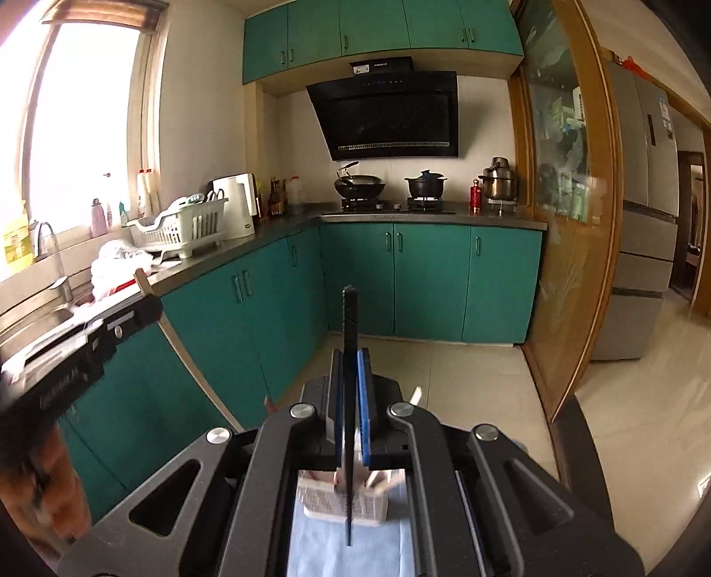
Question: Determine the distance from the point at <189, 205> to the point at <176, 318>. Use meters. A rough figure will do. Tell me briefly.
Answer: Estimated: 0.35 m.

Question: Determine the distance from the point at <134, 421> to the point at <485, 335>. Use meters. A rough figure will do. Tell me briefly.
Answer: Estimated: 1.72 m.

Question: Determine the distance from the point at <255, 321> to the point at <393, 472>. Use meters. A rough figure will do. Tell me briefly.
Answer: Estimated: 0.87 m.

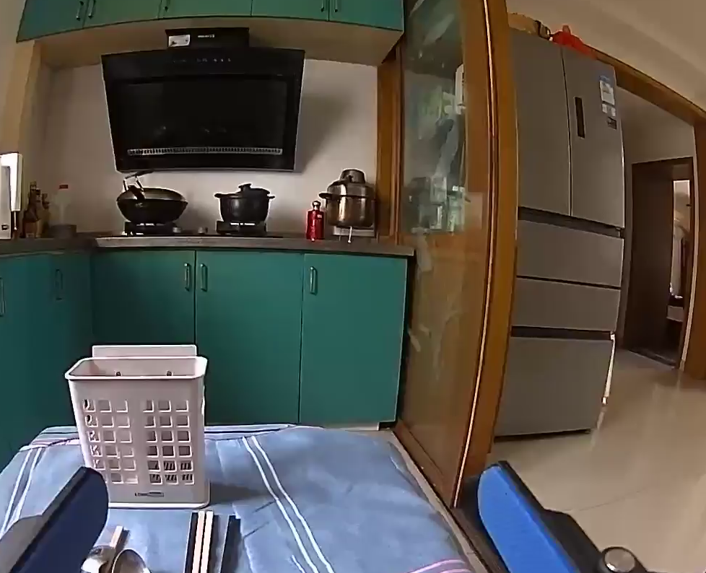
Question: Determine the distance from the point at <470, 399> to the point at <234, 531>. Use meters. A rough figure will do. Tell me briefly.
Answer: Estimated: 1.00 m.

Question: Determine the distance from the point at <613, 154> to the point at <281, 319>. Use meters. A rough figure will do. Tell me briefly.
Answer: Estimated: 1.73 m.

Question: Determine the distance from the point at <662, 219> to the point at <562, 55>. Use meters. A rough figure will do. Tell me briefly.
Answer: Estimated: 3.21 m.

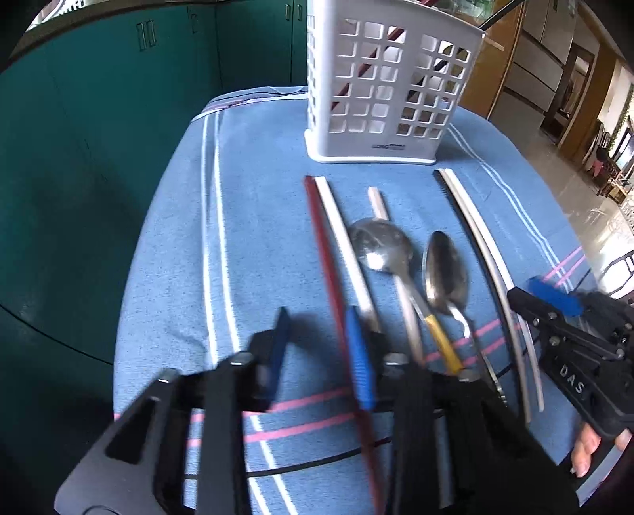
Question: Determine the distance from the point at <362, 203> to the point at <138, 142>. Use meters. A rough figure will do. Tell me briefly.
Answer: Estimated: 0.70 m.

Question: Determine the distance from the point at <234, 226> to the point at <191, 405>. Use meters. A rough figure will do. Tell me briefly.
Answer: Estimated: 0.13 m.

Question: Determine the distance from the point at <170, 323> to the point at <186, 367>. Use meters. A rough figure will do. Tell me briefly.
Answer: Estimated: 0.03 m.

